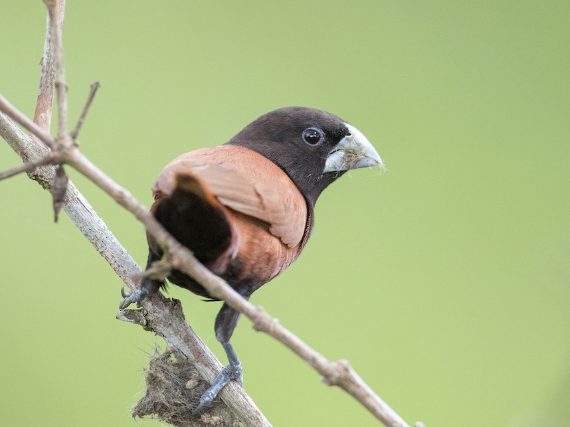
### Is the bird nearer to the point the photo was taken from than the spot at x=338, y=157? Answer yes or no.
Yes.

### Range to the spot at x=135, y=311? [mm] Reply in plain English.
The depth is 210 mm.

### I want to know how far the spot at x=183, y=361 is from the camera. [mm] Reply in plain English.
Its depth is about 212 mm.

